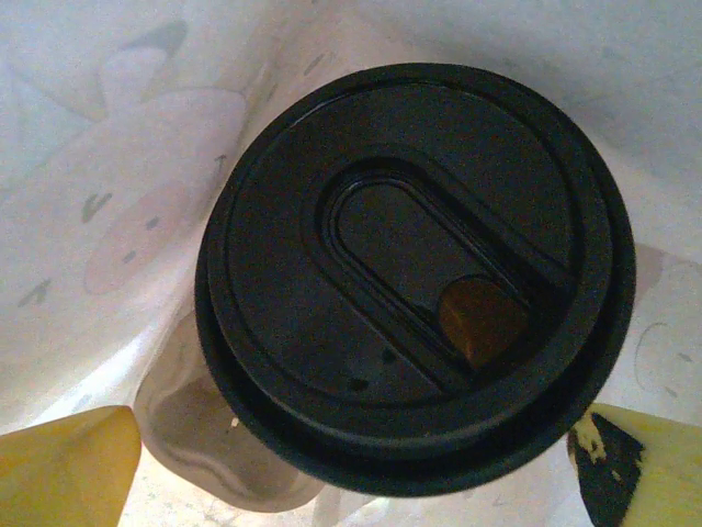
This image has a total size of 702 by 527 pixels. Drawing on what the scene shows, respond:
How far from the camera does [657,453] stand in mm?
68

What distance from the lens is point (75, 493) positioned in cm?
7.3

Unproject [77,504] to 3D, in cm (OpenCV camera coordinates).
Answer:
(-4.7, 4.1, 7.4)

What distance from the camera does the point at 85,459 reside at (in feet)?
0.249

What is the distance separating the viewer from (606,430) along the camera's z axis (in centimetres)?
8.0

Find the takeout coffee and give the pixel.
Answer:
(411, 275)

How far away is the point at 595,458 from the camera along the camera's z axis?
0.084m

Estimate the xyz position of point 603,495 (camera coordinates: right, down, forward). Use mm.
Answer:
(49, 44, 81)

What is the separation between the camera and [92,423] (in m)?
0.080

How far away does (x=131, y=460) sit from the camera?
91mm

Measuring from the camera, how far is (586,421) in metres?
0.086
